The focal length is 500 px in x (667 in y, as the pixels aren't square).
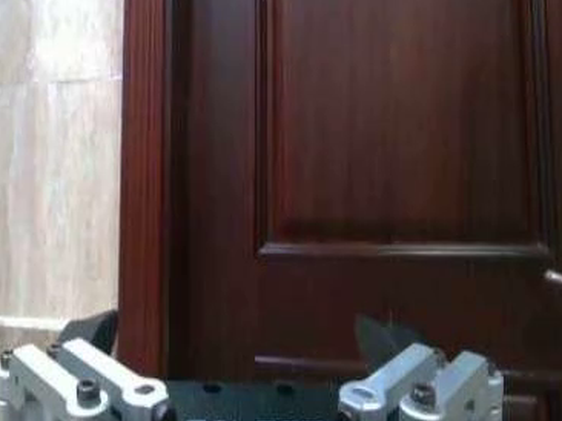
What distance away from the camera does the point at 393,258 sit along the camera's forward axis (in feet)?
2.729

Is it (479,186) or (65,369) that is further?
(479,186)

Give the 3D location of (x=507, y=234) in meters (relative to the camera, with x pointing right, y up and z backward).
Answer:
(0.341, -0.025, -0.821)

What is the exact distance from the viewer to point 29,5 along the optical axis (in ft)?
2.635

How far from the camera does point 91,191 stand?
30.58 inches

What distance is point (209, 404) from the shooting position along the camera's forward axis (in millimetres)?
140

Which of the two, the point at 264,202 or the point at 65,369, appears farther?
the point at 264,202

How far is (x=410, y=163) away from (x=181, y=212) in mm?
373

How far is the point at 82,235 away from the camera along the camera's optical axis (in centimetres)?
77.3

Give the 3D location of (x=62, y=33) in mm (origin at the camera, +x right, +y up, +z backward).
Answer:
(-373, 226, -796)

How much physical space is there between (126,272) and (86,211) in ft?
0.365

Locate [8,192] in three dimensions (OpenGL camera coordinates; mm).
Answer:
(-458, 21, -786)

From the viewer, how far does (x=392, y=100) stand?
0.842m

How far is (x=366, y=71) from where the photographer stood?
84.7 centimetres

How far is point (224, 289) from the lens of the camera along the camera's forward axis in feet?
2.774

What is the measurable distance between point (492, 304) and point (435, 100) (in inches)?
9.87

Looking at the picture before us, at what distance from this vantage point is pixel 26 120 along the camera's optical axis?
79.2 centimetres

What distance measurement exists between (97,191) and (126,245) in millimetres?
94

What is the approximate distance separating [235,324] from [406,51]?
17.32 inches

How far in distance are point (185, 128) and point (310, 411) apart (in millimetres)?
718
